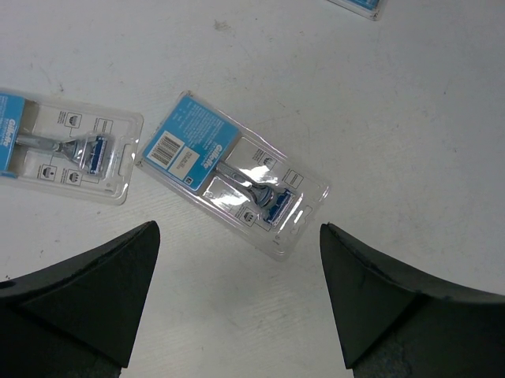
- In the camera image, which side of the blue printed card at column 186, row 147, right or left, is the one nearer the gripper?
A. left B. right
- B
- Seen from the camera, to align the gripper with the blue printed card at column 186, row 147, should I move the gripper left or right?
A. right B. left
- B
- Between saying the barcode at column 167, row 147 is on the photo's right and saying it is on the photo's left, which is accurate, the first or the second?
A. the second B. the first
- A
- If the barcode gets towed away from the middle of the image, which side goes first, left or right?
A. right B. left
- B
